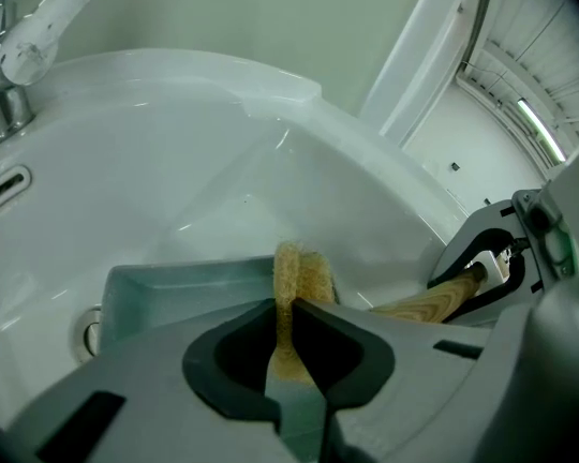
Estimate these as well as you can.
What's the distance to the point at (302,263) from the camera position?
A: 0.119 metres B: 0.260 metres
A: 0.119 metres

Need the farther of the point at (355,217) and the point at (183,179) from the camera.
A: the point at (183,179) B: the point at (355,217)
B: the point at (355,217)

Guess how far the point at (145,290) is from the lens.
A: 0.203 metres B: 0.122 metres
B: 0.122 metres

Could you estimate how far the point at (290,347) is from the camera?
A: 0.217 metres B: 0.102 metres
B: 0.102 metres

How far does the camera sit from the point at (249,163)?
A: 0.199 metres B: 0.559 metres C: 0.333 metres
A: 0.199 metres

